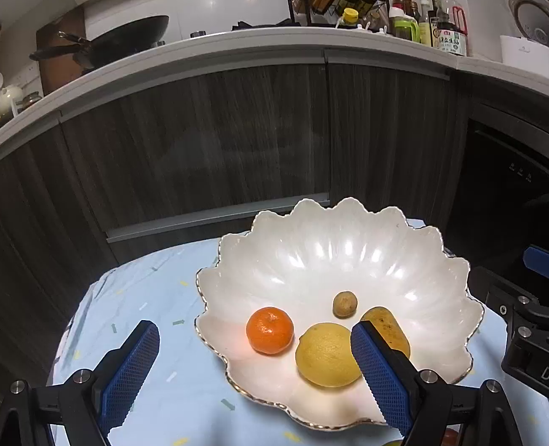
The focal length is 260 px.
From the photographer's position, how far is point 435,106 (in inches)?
20.88

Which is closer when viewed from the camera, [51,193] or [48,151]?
[48,151]

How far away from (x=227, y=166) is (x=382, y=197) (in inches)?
16.11

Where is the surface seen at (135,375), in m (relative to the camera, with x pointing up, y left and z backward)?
(-0.054, 0.050, -0.072)

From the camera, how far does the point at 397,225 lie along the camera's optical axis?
313 millimetres

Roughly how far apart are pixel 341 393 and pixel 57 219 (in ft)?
2.430

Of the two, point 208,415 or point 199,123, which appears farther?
point 199,123

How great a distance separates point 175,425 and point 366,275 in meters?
0.279

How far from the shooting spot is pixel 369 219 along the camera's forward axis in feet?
1.095

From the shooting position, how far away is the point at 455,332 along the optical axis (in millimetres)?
187

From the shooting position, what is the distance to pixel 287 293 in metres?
0.300

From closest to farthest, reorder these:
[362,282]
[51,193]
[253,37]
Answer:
[362,282] < [253,37] < [51,193]

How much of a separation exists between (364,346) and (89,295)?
0.380 m

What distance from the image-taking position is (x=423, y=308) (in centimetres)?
24.9

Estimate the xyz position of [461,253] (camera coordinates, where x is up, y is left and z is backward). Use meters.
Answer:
(-0.073, -0.572, -0.632)

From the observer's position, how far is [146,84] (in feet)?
1.380

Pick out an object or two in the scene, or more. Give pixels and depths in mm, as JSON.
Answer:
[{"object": "lemon", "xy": [326, 356], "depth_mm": 177}, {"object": "tangerine", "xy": [269, 330], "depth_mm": 219}, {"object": "bowl", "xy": [342, 236], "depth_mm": 341}]

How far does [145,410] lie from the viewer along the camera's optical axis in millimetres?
177
